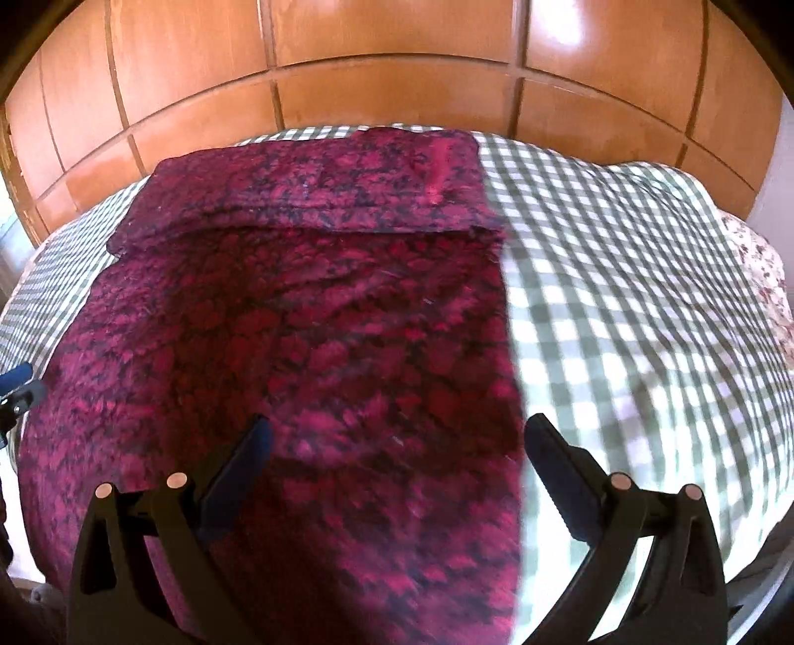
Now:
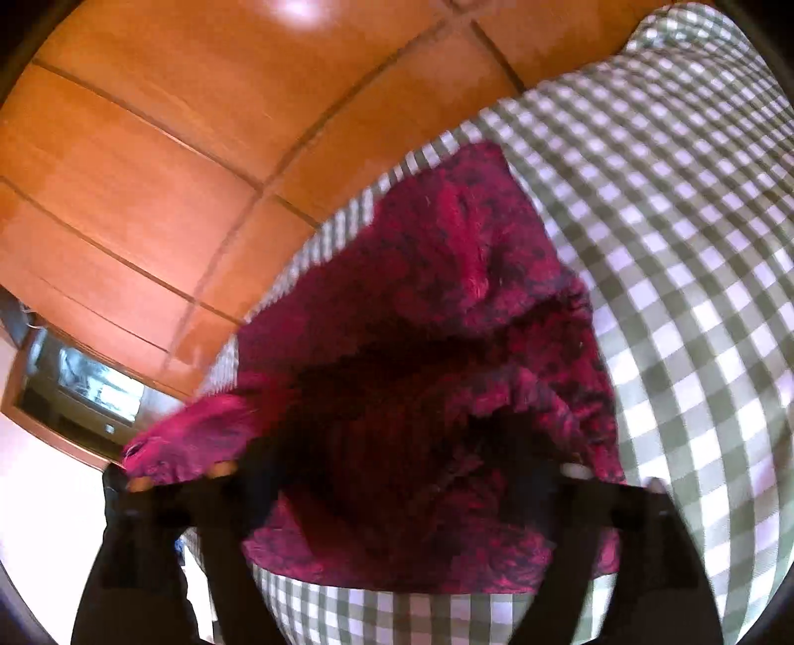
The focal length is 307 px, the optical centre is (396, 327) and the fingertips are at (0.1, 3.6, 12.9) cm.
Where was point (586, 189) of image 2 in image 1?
[523, 206]
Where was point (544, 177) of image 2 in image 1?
[496, 186]
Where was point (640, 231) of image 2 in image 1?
[552, 241]
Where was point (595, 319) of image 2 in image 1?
[502, 263]
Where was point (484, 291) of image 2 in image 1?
[437, 201]
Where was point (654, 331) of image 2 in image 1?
[545, 285]
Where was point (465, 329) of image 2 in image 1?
[411, 213]
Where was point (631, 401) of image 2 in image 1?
[520, 318]
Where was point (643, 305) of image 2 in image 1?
[541, 271]
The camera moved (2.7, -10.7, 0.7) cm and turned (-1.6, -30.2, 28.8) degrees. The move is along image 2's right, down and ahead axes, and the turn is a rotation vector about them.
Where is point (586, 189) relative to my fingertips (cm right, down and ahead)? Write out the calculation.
Same point in image 1: (523, 206)
Lens distortion: significant, but it mostly cancels in the depth
Without the rotation = (523, 206) rotated by (1.6, 30.2, -28.8) degrees = (657, 28)
Parallax in y = 28 - 189 = -161 px
Pixels from centre = 28 - 327 = -299 px
Depth = (focal length * move down - pixels from centre * move ahead) / parallax = (307 * (-10.7) - (-299) * 0.7) / (-161) = (-3284.9 - (-209.3)) / (-161) = -3075.6 / (-161) = 19.1 cm
Right of the camera ≈ 15.1 cm
Down from the camera ≈ -11.0 cm
Offset = (right, down, depth) - fingertips = (15.1, -11.0, 19.1) - (0.1, 3.6, 12.9) = (15.0, -14.6, 6.2) cm
Is that point where the fingertips would close? no
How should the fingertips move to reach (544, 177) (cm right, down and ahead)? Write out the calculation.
Same point in image 1: (496, 186)
Lens distortion: significant, but it mostly cancels in the depth
Without the rotation = (496, 186) rotated by (1.6, 30.2, -28.8) degrees = (601, 41)
Parallax in y = 41 - 177 = -136 px
Pixels from centre = 41 - 327 = -286 px
Depth = (focal length * move down - pixels from centre * move ahead) / parallax = (307 * (-10.7) - (-286) * 0.7) / (-136) = (-3284.9 - (-200.2)) / (-136) = -3084.7 / (-136) = 22.7 cm
Right of the camera ≈ 13.3 cm
Down from the camera ≈ -13.5 cm
Offset = (right, down, depth) - fingertips = (13.3, -13.5, 22.7) - (0.1, 3.6, 12.9) = (13.2, -17.1, 9.8) cm
Is that point where the fingertips would close? no
